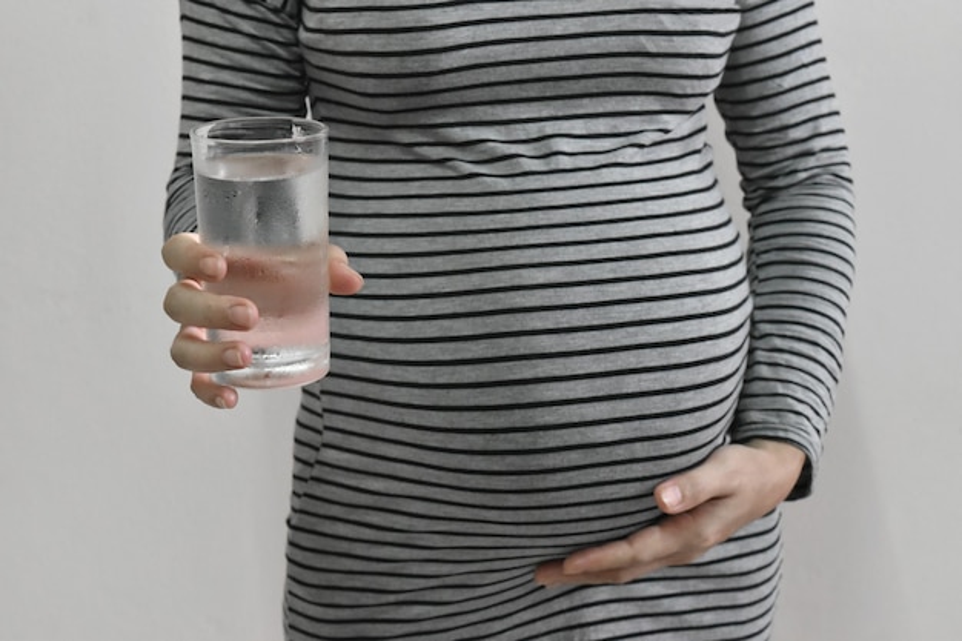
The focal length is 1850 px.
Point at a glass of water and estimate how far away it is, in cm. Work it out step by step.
Location: (268, 240)
Edges: (252, 117), (289, 385)
Span in pixels = √((289 − 252)² + (385 − 117)²) = 271 px
True span ≈ 13.2 cm
Depth = focal length × true span ÷ span in pixels = 1850 × 13.2 ÷ 271 = 90.1 cm
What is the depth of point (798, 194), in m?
1.21
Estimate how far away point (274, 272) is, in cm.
90.1
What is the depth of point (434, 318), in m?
1.06
